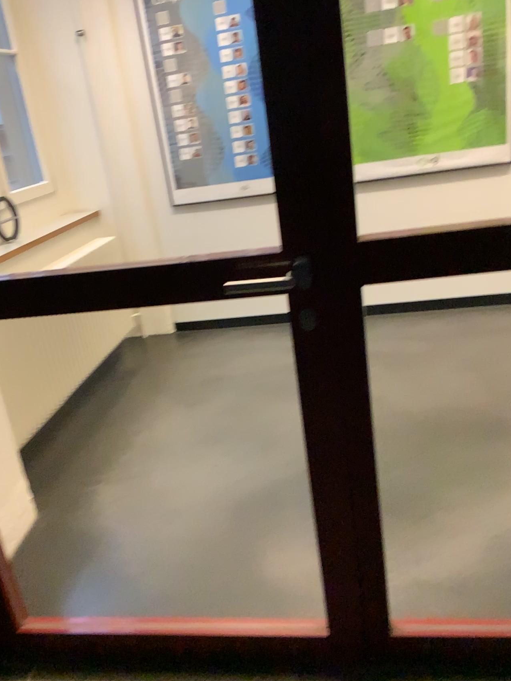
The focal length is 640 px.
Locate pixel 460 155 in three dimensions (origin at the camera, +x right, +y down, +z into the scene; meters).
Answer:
(1.16, -1.05, 3.66)

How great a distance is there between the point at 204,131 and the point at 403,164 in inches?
46.5

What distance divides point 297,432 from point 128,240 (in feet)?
6.38

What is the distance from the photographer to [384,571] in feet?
6.34

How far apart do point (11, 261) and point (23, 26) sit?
58.5 inches

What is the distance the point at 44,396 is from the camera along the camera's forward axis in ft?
10.2

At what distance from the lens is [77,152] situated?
392 centimetres

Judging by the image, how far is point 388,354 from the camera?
3530 mm

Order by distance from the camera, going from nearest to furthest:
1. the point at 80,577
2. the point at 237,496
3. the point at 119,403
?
1. the point at 80,577
2. the point at 237,496
3. the point at 119,403

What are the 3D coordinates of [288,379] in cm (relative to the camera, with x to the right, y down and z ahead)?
(18, 20, 339)

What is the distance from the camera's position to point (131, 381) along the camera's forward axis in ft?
11.8

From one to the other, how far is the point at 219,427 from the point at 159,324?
1581 millimetres

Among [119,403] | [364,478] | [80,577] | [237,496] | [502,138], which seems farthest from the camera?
[502,138]

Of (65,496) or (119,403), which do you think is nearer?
(65,496)

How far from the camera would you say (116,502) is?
2492mm

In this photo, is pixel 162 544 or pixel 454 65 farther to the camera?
pixel 454 65

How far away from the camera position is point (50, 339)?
313 cm

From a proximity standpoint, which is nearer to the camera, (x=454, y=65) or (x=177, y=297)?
(x=177, y=297)

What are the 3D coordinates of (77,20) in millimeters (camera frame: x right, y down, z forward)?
(-1018, -1833, 3647)

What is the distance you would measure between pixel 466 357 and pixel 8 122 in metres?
3.05

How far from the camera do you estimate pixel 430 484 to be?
2342 millimetres

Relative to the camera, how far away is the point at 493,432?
8.66 ft

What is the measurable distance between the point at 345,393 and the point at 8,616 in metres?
1.15
